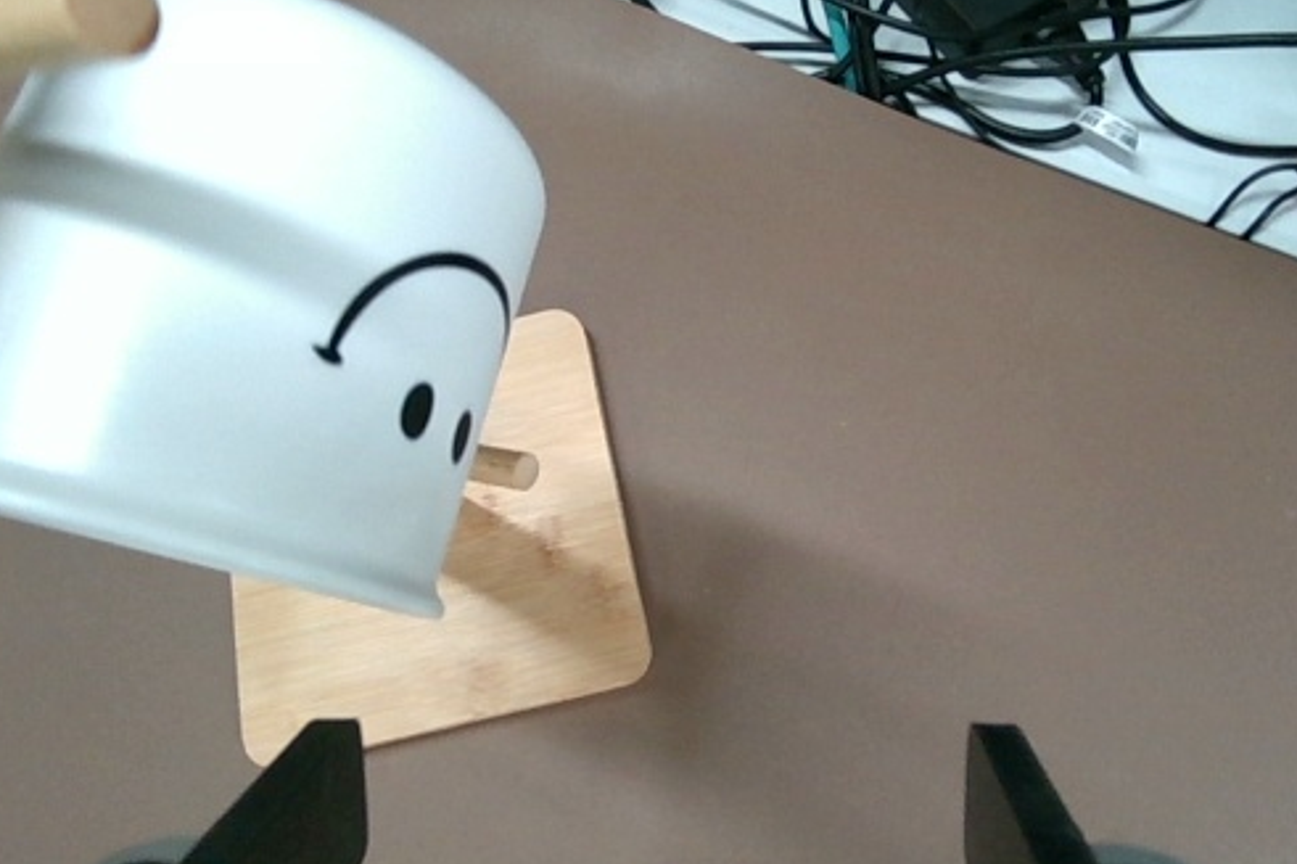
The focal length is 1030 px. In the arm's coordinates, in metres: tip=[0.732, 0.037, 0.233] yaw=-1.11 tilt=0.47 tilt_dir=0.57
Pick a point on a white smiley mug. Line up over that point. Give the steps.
White smiley mug: at (220, 299)
Going straight down, the gripper lands at: (742, 786)
Gap right in the picture ≈ -0.056 m
Gap up in the picture ≈ 0.061 m
Picture right, in the arm's axes = (cos(yaw), sin(yaw)) = (cos(-1.11), sin(-1.11)) = (0.445, -0.896)
Picture up, in the arm's axes = (-sin(yaw), cos(yaw)) = (0.896, 0.445)
Move = gap right × picture right + gap up × picture up = -0.056 × (0.445, -0.896) + 0.061 × (0.896, 0.445) = (0.030, 0.077) m
New position = tip + move = (0.732, 0.037) + (0.030, 0.077) = (0.762, 0.114) m
Length of the move = √(0.030² + 0.077²) = 0.083 m
Lined up before moving (within 0.02 m)? 0.083 ≥ 0.02, so no
